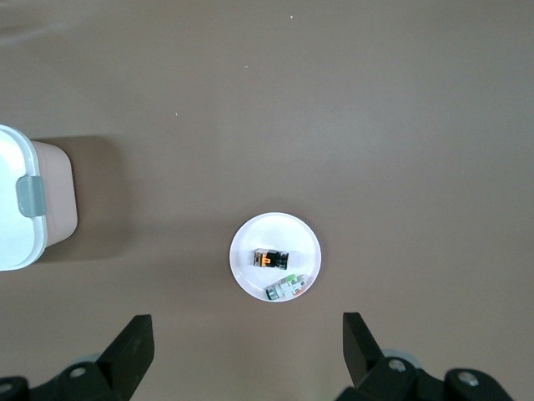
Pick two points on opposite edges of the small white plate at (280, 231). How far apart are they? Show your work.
Actual size ≈ 18.4 cm
Edges: (229, 257), (320, 257)
Size in the image = 320 - 229 = 91 px
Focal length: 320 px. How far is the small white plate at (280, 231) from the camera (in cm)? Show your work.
Depth = focal length * actual size / size in the image = 320 * 18.4 / 91 = 64.7 cm
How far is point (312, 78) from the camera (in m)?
0.631
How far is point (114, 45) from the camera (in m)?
0.636
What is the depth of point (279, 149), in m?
0.646
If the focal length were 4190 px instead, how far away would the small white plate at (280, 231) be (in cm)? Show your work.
Depth = focal length * actual size / size in the image = 4190 * 18.4 / 91 = 847.2 cm
